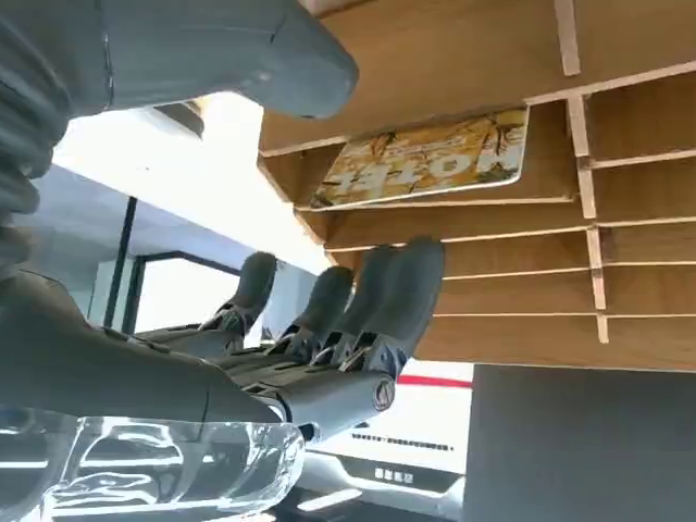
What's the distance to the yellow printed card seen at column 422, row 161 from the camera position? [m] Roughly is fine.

0.12 m or so.

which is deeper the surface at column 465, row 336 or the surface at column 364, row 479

The surface at column 364, row 479 sits farther back.

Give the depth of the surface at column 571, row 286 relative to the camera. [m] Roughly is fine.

Roughly 0.19 m from the viewpoint.

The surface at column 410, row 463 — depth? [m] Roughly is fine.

It's 5.89 m away.

